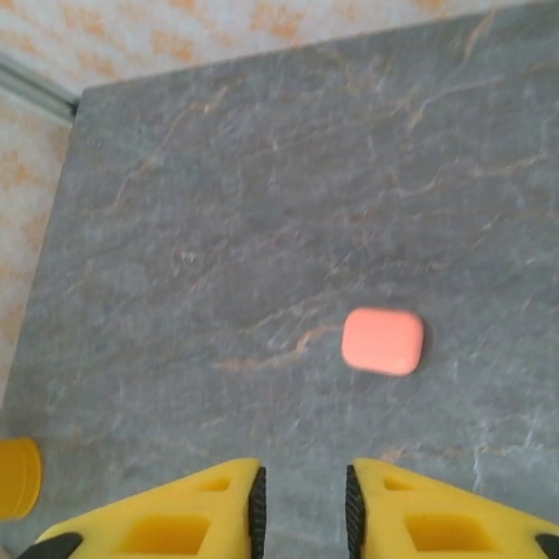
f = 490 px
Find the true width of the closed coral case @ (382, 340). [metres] 0.057 metres
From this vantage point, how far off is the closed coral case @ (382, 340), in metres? 0.345 metres
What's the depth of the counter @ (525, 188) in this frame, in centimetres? 33.1 centimetres
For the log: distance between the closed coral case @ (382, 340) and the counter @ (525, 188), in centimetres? 14.3 centimetres
